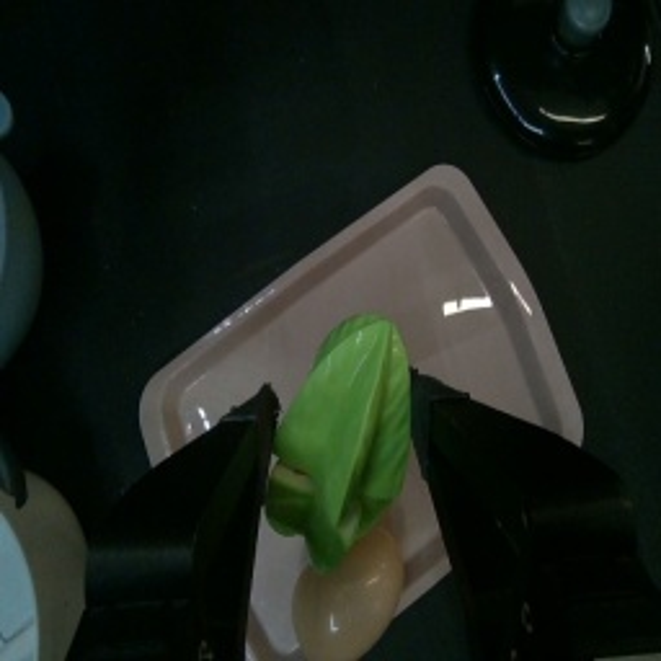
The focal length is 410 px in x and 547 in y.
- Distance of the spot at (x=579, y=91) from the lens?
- 26.1 centimetres.
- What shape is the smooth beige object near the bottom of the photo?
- It is rounded and oval, like an egg.
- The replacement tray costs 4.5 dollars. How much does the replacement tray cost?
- The replacement tray costs 4.5 dollars.
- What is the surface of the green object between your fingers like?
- It is glossy, with raised ridges and grooves running along it.
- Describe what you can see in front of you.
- A shiny green object with ridges sits between my two black gripper fingers, above a pale pinkish tray. A smooth beige object is next to it, and the surface underneath is very dark. Parts of other items show at the left edge and in the top right corner.
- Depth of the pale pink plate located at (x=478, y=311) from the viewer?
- 26.5 centimetres.
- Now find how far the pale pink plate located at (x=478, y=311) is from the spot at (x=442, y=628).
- 15.2 centimetres.
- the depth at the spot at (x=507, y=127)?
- 27.5 centimetres.
